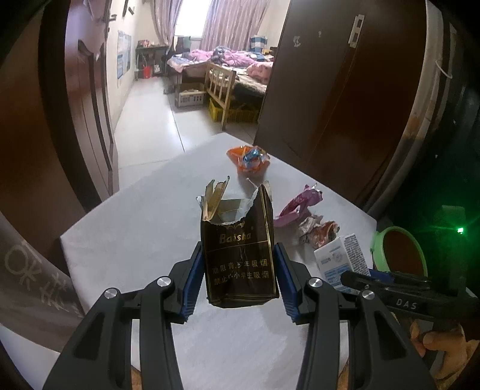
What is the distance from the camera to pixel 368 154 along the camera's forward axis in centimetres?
41.8

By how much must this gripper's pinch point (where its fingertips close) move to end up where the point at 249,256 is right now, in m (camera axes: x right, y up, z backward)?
(0.007, 0.002, 0.025)

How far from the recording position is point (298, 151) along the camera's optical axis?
88.0 cm

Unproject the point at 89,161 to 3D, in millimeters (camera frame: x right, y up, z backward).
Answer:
(-450, 119, -414)

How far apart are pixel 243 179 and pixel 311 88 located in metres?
0.62

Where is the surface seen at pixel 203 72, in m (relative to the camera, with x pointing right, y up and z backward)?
(-0.400, 1.486, -1.730)

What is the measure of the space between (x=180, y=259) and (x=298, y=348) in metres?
0.23

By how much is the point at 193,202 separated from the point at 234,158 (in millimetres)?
176

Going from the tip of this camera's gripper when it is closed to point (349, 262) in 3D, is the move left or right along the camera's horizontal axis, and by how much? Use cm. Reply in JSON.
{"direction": "right", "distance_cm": 12.6}

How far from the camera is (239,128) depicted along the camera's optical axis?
1.60 m

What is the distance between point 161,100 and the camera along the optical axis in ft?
6.42

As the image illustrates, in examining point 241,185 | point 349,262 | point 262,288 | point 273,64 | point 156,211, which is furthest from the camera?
point 273,64

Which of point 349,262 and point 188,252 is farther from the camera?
point 188,252

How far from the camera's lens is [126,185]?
3.123 feet

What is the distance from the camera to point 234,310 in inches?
9.20

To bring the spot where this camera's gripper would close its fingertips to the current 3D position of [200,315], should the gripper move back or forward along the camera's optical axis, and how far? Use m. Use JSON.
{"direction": "forward", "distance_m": 0.089}

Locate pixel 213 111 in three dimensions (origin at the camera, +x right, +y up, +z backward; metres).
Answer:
(-0.245, 0.869, -1.632)

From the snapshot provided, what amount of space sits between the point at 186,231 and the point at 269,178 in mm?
244

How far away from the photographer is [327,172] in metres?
0.59

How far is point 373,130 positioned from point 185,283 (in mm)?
549

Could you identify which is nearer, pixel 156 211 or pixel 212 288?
pixel 212 288

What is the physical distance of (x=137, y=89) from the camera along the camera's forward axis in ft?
7.52

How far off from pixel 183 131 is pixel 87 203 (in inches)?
47.16

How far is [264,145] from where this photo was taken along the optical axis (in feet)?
3.82

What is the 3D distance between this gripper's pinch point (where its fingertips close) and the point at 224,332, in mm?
167

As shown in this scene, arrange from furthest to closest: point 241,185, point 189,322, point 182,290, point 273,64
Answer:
point 273,64 → point 241,185 → point 189,322 → point 182,290

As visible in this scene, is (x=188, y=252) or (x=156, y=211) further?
(x=156, y=211)
